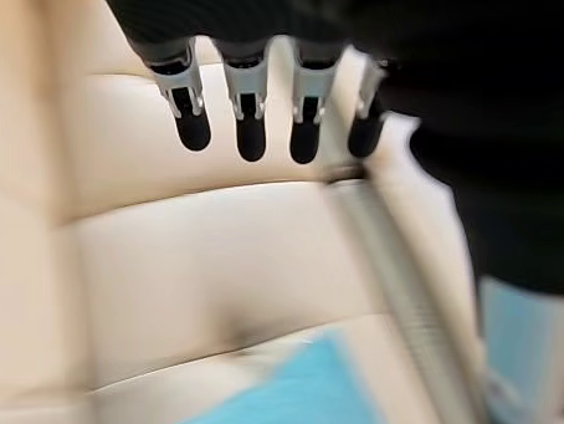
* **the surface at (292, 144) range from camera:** 17.9 cm.
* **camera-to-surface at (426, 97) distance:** 6.4 cm.
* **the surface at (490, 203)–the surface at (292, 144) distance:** 12.4 cm.
